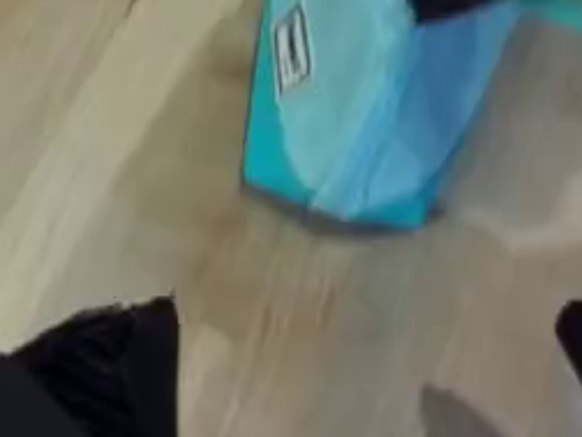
need distance the spot at pixel (299, 105) to the spot at pixel (266, 389)
(in centimeters) Digits only.
10.8
Estimate the real-world distance between the spot at pixel (372, 213) and the spot at pixel (137, 132). (in centimeters) Digits only.
10.8
Q: distance between the spot at pixel (331, 345) and the spot at pixel (49, 375)? (in centimeters) Digits only.
18.9
The spot at pixel (49, 375) and the spot at pixel (419, 79): which is further from the camera?
spot at pixel (419, 79)
What depth would a depth sensor at the camera report for the spot at pixel (299, 105)? (in centimeters) Digits only.
32.1
What is the depth value of the spot at pixel (372, 213)? (in centimeters) Digits only.
32.8
